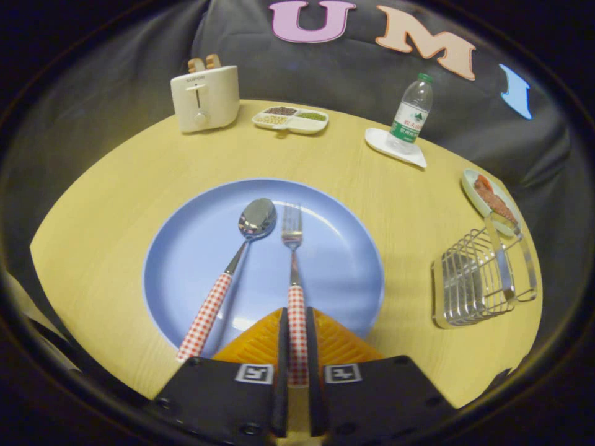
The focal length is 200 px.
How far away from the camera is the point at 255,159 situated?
0.30 m

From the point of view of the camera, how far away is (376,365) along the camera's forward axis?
2.31 inches

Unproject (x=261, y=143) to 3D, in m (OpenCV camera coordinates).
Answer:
(-0.064, -0.165, 0.337)

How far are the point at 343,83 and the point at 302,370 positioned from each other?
2.437 feet

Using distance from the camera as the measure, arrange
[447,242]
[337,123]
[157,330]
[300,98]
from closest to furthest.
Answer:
[157,330], [447,242], [337,123], [300,98]

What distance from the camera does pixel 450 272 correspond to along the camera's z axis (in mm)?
170

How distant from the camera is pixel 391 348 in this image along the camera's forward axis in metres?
0.14

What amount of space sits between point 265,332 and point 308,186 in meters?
0.17

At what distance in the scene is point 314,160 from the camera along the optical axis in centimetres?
31.3

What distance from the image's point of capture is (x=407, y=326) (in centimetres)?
15.7

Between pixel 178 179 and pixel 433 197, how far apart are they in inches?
16.22

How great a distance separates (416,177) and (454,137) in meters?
0.42

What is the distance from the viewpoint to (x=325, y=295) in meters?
0.17

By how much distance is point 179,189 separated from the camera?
0.811ft

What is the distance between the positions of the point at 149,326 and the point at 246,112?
21.50 inches

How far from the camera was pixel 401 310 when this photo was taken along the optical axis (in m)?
0.17

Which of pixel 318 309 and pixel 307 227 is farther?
pixel 307 227

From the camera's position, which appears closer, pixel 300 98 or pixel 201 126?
pixel 201 126

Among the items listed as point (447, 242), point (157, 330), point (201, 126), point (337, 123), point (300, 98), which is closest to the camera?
point (157, 330)

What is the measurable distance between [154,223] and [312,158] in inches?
10.19

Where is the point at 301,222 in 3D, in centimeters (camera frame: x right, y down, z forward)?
(0.4, 0.0, 21.6)

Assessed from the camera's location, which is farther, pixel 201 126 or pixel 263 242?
pixel 201 126

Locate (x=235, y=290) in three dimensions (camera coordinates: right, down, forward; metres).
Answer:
(-0.056, 0.068, 0.166)
